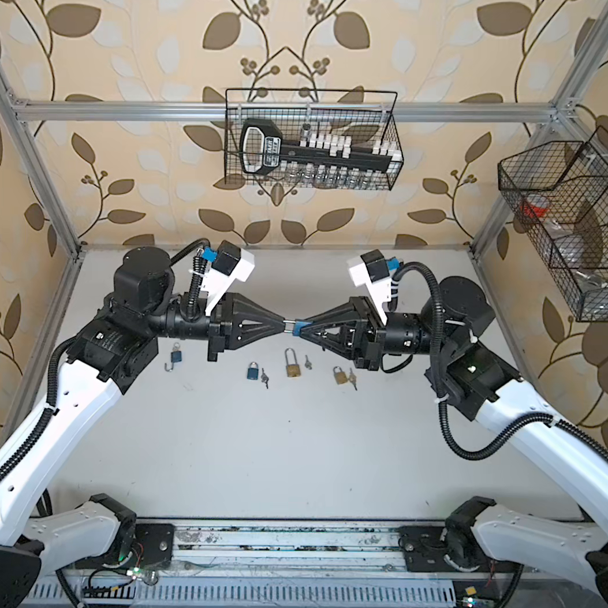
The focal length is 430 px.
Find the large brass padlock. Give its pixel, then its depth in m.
(293, 369), 0.978 m
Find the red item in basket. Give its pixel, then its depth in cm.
(537, 205), 89.3 cm
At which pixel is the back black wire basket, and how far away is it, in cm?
(301, 139), 83.3 cm
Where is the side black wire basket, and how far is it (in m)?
(590, 216), 0.818 m
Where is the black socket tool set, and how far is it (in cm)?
(317, 157), 84.7 cm
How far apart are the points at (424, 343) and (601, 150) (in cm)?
62.2
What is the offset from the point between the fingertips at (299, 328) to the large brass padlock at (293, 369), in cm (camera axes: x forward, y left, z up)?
39.4, -3.3, -13.0
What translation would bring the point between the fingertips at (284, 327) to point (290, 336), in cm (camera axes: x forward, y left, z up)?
0.4, -0.7, -1.3
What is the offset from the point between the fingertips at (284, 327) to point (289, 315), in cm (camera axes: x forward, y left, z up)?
0.4, -0.7, 1.6
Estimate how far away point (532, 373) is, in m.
1.026
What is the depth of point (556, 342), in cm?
96.5
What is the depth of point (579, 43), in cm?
84.2
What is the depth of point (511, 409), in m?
0.490
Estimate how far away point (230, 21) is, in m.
0.818
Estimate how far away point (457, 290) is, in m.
0.513
